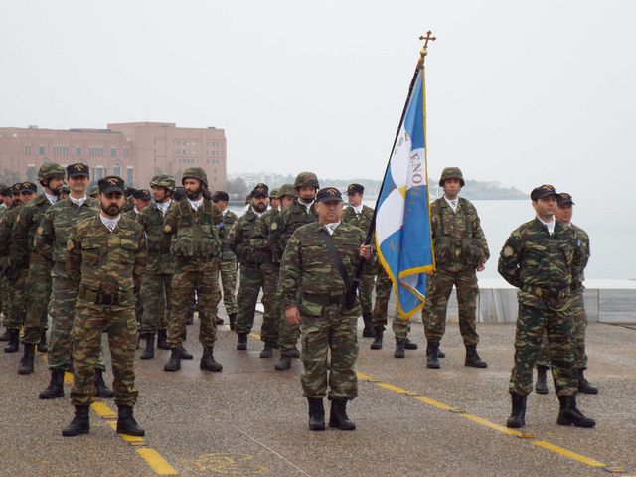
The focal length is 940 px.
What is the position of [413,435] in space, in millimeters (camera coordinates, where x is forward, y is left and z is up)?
(7809, -793, -1630)

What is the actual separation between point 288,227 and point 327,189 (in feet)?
9.59

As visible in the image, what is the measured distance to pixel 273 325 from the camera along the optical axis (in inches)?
471

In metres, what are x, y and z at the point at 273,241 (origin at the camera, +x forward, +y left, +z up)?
(11.54, 0.54, -0.04)

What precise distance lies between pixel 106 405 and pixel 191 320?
21.1ft

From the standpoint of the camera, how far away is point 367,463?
6.93 m

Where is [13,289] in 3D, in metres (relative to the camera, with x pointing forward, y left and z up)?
(12.05, 3.88, -0.65)

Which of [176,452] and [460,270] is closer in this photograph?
[176,452]

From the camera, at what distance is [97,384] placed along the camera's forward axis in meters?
9.20

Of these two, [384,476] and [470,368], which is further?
[470,368]

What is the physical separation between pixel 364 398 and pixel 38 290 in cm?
389

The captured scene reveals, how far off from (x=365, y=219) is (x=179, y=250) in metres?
3.52

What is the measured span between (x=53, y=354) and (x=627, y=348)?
8013mm

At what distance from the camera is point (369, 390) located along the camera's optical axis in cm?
979

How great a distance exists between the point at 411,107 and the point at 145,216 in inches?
191

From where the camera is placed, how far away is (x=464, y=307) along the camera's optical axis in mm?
11469

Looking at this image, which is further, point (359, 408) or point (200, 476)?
point (359, 408)

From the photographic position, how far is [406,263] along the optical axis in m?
8.77

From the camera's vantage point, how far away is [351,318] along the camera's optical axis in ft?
27.1

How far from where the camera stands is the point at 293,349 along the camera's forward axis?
11.2m

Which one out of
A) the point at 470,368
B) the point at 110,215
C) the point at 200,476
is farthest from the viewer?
the point at 470,368

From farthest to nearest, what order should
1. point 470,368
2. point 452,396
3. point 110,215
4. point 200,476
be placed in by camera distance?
point 470,368 > point 452,396 > point 110,215 > point 200,476

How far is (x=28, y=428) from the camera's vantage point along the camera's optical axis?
773 cm
